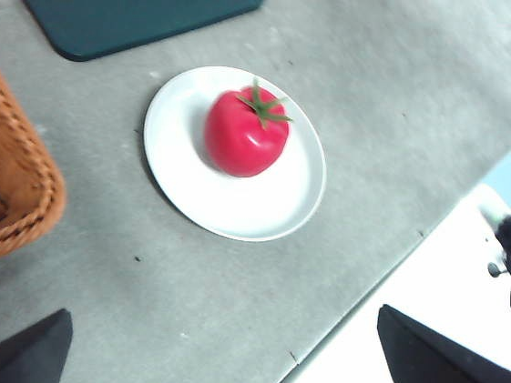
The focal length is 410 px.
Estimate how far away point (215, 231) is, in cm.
36.6
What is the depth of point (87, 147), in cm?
36.1
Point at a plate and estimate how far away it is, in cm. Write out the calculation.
Location: (265, 206)
Edge pixels: (165, 84), (305, 223)
Apparent size = sqrt((305 - 165)**2 + (223 - 84)**2) = 197 px
Actual size ~ 19.0 cm
Depth = focal length * actual size / apparent size = 410 * 19.0 / 197 = 39.5 cm
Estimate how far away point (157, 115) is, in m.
0.387
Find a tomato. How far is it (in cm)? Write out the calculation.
Location: (247, 123)
Edge pixels: (217, 166), (273, 96)
Apparent size = sqrt((273 - 217)**2 + (166 - 96)**2) = 90 px
Actual size ~ 8.2 cm
Depth = focal length * actual size / apparent size = 410 * 8.2 / 90 = 37.4 cm
